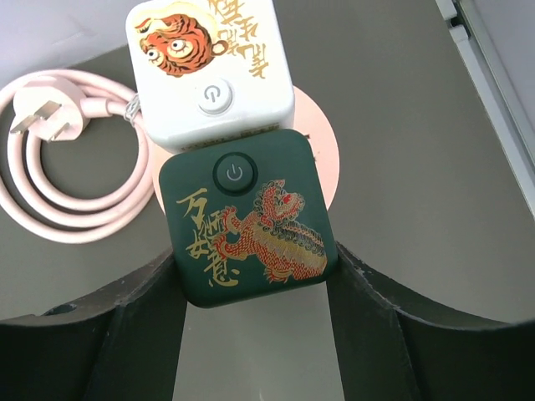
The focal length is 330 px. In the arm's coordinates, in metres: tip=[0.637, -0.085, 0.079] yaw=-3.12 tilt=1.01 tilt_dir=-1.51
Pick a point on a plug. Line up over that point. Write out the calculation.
Plug: pixel (247, 230)
Spot straight below the gripper: (259, 247)
Error right in the image ≈ -0.001 m
Error up in the image ≈ 0.006 m
Image right, in the arm's axes = (cos(yaw), sin(yaw)) = (cos(-3.12), sin(-3.12)) = (-1.000, -0.022)
Image up, in the arm's axes = (-sin(yaw), cos(yaw)) = (0.022, -1.000)
Move = error right × image right + error up × image up = -0.001 × (-1.000, -0.022) + 0.006 × (0.022, -1.000) = (0.001, -0.006) m
Goal = tip + move = (0.637, -0.085) + (0.001, -0.006) = (0.638, -0.091) m
Distance to move = √(0.001² + (-0.006)²) = 0.006 m
Lined up before the move (within 0.02 m)? 0.006 < 0.02, so yes
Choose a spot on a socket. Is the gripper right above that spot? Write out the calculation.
Socket: pixel (322, 154)
Spot straight below the gripper: (259, 247)
Error right in the image ≈ 0.032 m
Error up in the image ≈ 0.049 m
Image right, in the arm's axes = (cos(yaw), sin(yaw)) = (cos(-3.12), sin(-3.12)) = (-1.000, -0.022)
Image up, in the arm's axes = (-sin(yaw), cos(yaw)) = (0.022, -1.000)
Move = error right × image right + error up × image up = 0.032 × (-1.000, -0.022) + 0.049 × (0.022, -1.000) = (-0.031, -0.050) m
Goal = tip + move = (0.637, -0.085) + (-0.031, -0.050) = (0.606, -0.135) m
Distance to move = √((-0.031)² + (-0.050)²) = 0.059 m
Lined up (within 0.02 m)? 0.059 ≥ 0.02, so no
